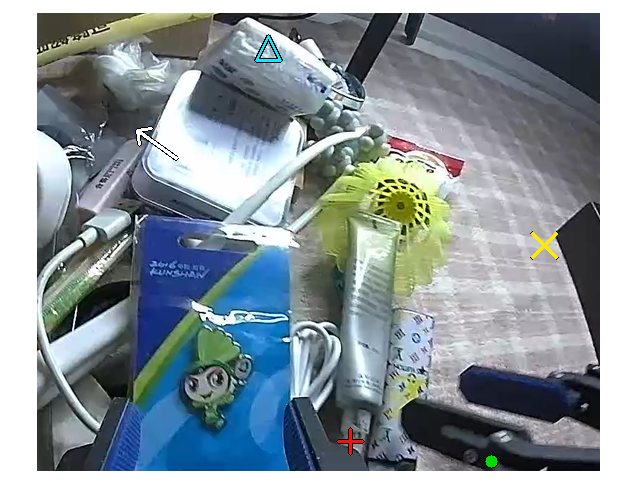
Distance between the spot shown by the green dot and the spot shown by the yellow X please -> 24.8 centimetres
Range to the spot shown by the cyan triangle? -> 18.6 centimetres
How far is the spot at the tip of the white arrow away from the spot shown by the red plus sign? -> 18.0 centimetres
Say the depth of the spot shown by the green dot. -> 12.2 centimetres
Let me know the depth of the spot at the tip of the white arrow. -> 21.0 centimetres
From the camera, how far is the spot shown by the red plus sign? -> 16.5 centimetres
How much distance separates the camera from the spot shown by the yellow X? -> 32.5 centimetres
